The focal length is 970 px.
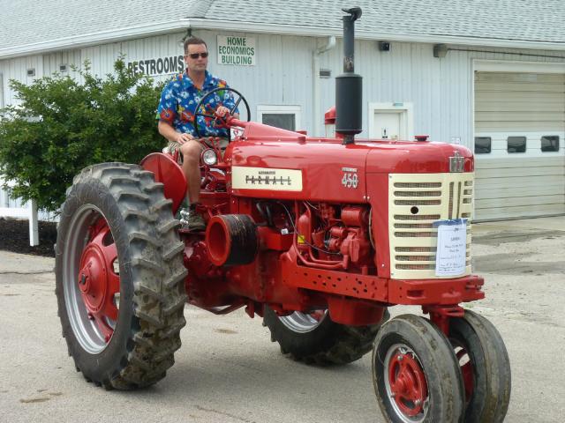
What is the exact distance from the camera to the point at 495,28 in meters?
17.7

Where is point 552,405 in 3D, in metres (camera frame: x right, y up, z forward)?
(1.69, -1.22, 6.08)

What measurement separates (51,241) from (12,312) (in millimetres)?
5420

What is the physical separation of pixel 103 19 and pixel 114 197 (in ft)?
35.8

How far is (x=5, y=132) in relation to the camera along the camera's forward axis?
42.8 feet

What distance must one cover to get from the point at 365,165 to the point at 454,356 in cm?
117

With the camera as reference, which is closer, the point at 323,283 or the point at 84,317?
the point at 323,283

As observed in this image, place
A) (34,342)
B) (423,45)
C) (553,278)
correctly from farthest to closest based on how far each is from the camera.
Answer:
(423,45), (553,278), (34,342)

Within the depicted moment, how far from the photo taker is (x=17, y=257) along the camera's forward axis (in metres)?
12.8

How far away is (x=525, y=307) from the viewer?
369 inches

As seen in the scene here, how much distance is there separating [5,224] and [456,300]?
1268 cm

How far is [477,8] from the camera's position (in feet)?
60.1

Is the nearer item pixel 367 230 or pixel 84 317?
pixel 367 230

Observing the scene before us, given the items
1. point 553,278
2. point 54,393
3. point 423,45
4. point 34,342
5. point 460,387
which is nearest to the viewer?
point 460,387

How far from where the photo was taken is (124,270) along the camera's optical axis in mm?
6043

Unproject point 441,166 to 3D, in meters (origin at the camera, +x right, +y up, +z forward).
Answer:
(0.86, 0.25, 5.24)

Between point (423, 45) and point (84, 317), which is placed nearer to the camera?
point (84, 317)

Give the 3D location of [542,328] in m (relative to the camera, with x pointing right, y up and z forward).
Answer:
(2.25, -1.01, 8.42)

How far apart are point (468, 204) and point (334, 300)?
1.03 metres

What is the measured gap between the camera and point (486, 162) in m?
18.0

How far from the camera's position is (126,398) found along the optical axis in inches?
244

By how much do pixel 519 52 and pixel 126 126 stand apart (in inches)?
328

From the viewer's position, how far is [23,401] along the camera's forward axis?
241 inches
